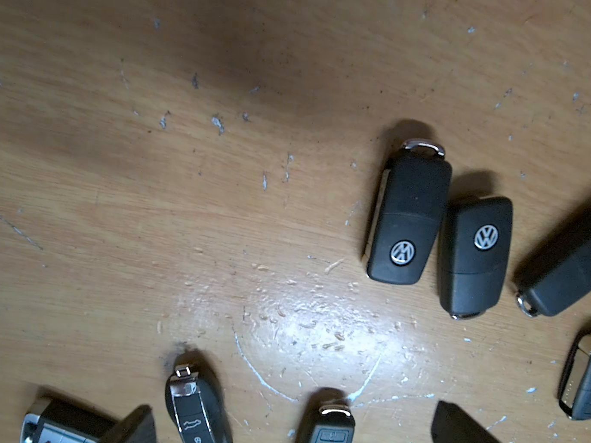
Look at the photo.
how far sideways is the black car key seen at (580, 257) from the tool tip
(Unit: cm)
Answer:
16.0 centimeters to the right
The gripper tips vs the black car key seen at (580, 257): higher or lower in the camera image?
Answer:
lower
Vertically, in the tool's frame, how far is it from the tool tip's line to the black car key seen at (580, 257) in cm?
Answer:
1.5 centimeters up
